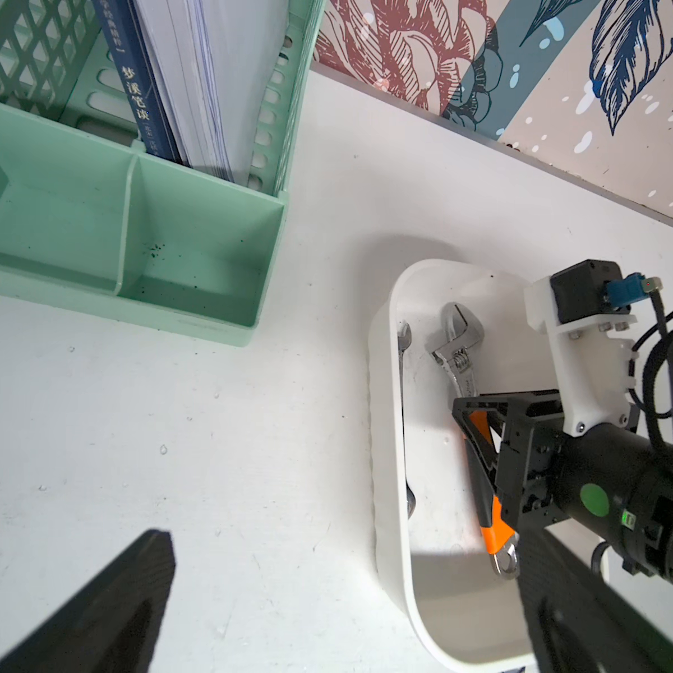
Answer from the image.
For the TCP to reach the blue book seen at 119,22, what translation is needed in the TCP frame in cm? Just the number. Use signs: + is right and down and forward. (-9.0, -12.2, +12.2)
